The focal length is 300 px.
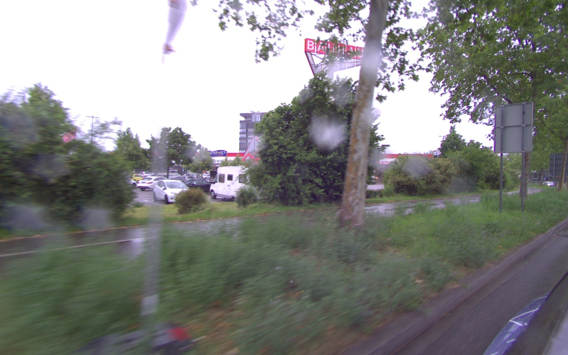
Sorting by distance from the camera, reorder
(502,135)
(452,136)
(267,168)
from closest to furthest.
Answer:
(502,135), (267,168), (452,136)

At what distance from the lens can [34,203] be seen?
296 inches

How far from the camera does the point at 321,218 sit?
6879 millimetres

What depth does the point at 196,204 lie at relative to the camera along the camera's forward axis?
11.6 meters

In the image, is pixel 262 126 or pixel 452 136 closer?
pixel 262 126

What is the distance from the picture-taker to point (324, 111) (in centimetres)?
1536

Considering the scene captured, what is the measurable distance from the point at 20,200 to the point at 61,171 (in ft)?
3.55

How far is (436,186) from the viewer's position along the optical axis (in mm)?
24733

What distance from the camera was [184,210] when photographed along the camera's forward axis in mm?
11522

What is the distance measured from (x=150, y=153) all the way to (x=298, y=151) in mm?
23936

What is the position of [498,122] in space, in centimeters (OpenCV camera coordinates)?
(801, -198, 1119)

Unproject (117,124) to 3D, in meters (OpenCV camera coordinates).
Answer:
(-4.65, -1.44, 8.26)

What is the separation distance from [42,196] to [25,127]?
1.84 metres

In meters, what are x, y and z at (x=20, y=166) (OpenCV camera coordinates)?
(-6.76, -0.28, 7.55)

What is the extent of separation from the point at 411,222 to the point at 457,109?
12316 millimetres

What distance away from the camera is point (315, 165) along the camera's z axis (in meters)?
14.7

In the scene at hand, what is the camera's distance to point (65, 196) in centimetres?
822

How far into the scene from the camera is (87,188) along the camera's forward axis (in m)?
8.38

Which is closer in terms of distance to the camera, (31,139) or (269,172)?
(31,139)

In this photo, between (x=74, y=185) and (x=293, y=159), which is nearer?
(x=74, y=185)

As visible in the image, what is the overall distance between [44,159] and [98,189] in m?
1.94

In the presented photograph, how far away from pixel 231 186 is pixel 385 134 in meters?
11.1

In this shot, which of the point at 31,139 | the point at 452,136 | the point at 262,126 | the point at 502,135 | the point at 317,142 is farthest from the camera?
the point at 452,136
